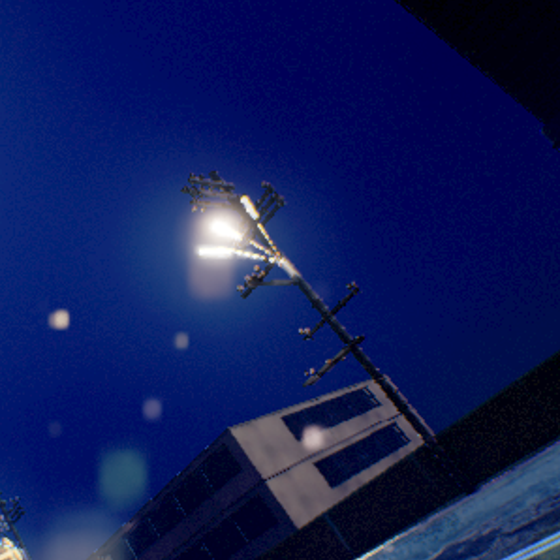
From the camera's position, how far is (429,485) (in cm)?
1372

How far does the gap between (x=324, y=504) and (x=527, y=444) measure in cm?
1900

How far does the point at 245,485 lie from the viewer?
28.6 metres

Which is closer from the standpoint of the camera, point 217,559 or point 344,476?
point 217,559

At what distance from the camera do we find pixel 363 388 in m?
42.4

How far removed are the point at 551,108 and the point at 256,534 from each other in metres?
32.6

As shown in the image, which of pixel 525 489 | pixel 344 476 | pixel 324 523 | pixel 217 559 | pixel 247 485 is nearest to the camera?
pixel 525 489

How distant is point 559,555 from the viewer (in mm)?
4852

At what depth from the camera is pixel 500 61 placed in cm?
3414

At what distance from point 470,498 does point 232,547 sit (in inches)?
838

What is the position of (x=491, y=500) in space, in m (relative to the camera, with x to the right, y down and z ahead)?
(3.31, 3.61, 10.01)

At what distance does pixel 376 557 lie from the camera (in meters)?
12.3

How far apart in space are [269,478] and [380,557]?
17299mm

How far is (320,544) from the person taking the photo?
15.1 m

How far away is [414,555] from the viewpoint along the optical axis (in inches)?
369

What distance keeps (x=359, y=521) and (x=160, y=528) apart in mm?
21699

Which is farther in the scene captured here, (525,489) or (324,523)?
(324,523)

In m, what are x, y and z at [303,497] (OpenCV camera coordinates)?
(1.06, 10.82, 29.13)

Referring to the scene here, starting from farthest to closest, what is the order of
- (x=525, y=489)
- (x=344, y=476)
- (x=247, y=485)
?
(x=344, y=476) → (x=247, y=485) → (x=525, y=489)

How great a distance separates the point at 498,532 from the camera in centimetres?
712

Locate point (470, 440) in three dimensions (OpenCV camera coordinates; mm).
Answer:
(3913, 3501, 13308)

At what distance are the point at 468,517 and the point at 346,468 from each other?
2508 centimetres
